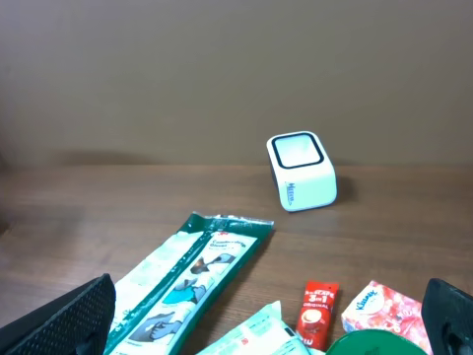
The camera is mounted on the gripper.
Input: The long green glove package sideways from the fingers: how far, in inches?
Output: 4.2 inches left
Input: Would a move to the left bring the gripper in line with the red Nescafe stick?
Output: Nope
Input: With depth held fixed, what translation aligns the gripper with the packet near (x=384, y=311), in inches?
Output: 4.1 inches right; 6.2 inches down
